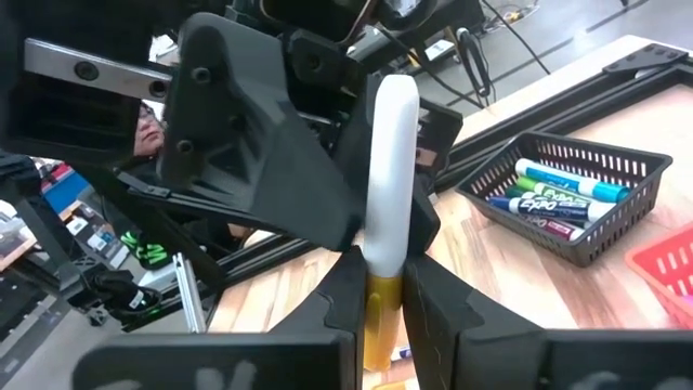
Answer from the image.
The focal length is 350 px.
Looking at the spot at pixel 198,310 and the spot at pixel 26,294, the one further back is the spot at pixel 26,294.
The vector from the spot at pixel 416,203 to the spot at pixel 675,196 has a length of 34 centimetres.
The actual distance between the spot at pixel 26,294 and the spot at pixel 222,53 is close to 404 centimetres.
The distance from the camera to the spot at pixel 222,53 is 11 centimetres.
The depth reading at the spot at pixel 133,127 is 13 centimetres.
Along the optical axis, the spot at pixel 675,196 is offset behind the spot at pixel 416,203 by 21 centimetres.
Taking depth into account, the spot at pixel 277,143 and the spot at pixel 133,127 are 7 centimetres apart.
